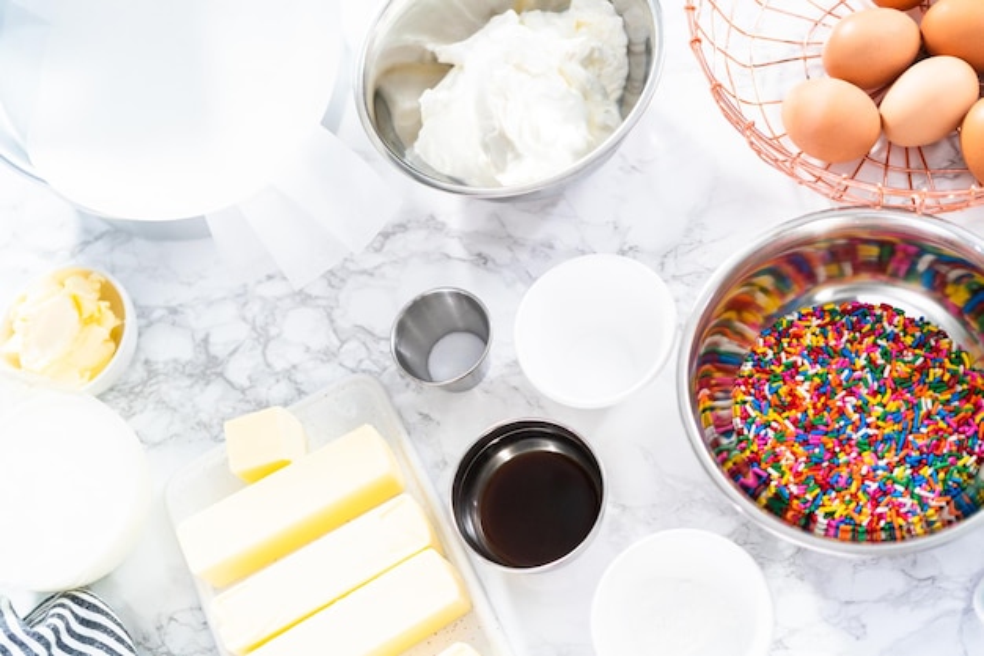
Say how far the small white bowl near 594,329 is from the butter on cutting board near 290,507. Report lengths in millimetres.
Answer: 190 millimetres
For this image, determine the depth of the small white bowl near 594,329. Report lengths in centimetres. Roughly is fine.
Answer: 89 centimetres
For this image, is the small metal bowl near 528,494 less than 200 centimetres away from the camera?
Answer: Yes
